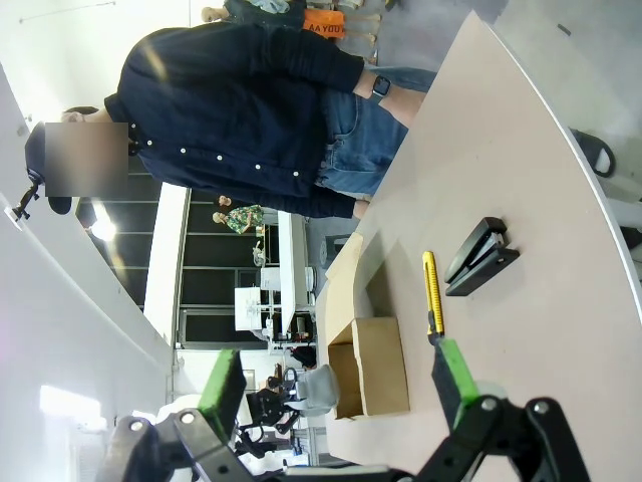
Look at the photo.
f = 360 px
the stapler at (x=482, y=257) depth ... 15 inches
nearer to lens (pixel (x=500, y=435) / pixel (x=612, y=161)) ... pixel (x=500, y=435)
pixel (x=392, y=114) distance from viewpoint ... 29 inches
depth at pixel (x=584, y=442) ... 9 inches
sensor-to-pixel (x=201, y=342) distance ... 236 inches
